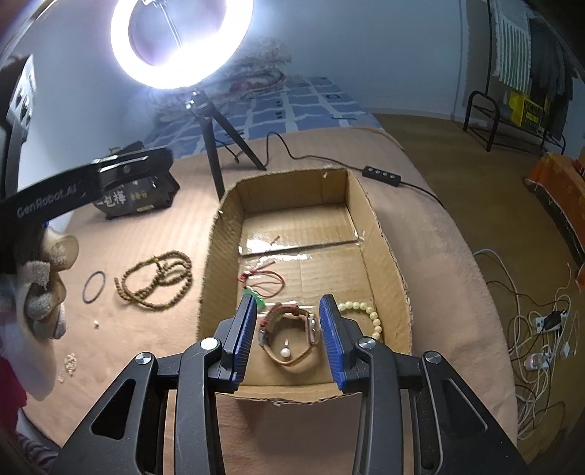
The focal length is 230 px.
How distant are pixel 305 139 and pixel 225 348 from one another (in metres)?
0.515

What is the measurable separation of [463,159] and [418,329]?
1.292m

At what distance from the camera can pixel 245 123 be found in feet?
2.208

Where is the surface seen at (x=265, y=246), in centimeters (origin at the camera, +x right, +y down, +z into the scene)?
(-2.8, 0.4, 29.0)

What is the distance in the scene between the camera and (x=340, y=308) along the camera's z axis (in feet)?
0.708

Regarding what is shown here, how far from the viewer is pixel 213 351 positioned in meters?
0.065

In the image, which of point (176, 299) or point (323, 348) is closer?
point (323, 348)

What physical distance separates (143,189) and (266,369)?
0.383m

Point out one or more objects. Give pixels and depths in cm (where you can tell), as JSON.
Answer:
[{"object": "brown strap watch", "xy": [289, 329], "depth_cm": 21.6}, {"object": "tripod", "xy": [212, 150], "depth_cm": 34.2}, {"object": "black ring band", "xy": [94, 287]}, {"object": "shallow cardboard box", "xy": [380, 234], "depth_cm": 21.0}, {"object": "pearl", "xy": [285, 353], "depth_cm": 19.6}, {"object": "brown bead necklace", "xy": [157, 278]}]

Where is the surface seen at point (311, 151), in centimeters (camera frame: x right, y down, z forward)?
(5.0, -19.6, 45.3)

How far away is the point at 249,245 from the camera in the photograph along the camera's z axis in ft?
0.966

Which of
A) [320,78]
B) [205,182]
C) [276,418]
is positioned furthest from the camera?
[320,78]

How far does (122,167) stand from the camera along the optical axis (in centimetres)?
10.3

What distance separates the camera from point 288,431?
0.507 ft

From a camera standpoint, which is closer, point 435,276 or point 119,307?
point 435,276

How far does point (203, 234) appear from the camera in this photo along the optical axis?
1.099ft

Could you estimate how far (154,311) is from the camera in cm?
25.5

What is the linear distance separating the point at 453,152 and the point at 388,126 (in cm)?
47.0
